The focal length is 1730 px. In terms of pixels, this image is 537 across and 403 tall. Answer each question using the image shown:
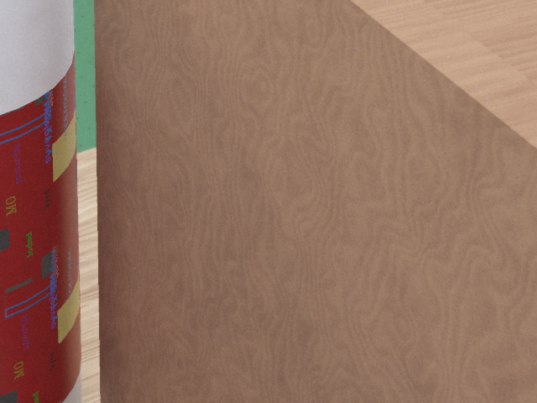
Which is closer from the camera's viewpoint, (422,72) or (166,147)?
(422,72)

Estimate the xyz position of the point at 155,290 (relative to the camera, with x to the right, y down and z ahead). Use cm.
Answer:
(-3.3, 2.6, 50.1)

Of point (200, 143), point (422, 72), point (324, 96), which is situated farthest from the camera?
point (200, 143)

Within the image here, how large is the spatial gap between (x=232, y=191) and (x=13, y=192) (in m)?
0.085

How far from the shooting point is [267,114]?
0.408m

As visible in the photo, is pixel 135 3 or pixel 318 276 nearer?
pixel 318 276

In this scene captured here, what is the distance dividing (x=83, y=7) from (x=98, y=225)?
5.861 ft

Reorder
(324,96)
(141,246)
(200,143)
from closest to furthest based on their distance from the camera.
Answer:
(324,96), (200,143), (141,246)

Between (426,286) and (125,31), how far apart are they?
0.149 meters

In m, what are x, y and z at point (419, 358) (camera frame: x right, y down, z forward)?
(0.032, 0.034, 0.371)

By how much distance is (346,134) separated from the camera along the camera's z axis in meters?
0.376

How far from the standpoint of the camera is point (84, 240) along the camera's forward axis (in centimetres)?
70.0

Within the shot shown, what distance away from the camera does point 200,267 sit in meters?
0.466

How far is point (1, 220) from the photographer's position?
1.621ft

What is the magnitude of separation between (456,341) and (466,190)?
0.116 feet

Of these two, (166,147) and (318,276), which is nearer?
(318,276)

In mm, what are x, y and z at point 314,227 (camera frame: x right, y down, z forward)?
(11, 6, 400)

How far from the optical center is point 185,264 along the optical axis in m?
0.476

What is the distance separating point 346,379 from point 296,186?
1.83 inches

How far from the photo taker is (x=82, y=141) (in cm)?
200.1

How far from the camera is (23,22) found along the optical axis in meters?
0.468

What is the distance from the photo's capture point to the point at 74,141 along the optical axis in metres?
0.518

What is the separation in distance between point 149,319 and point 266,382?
7.4cm
